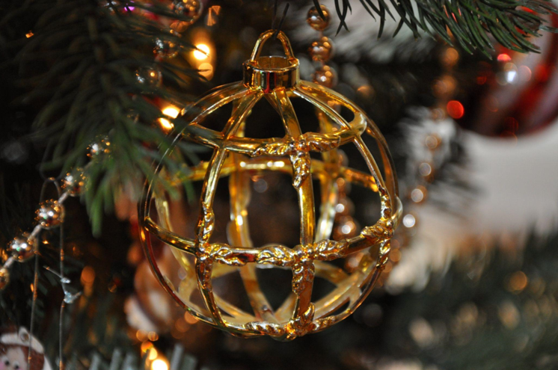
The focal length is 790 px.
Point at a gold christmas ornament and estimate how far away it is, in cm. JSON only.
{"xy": [302, 174], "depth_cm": 21.1}
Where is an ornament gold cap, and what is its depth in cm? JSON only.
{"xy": [271, 66], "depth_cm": 22.2}
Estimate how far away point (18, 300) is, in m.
0.252
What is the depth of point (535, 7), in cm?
21.3
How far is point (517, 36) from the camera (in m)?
0.209
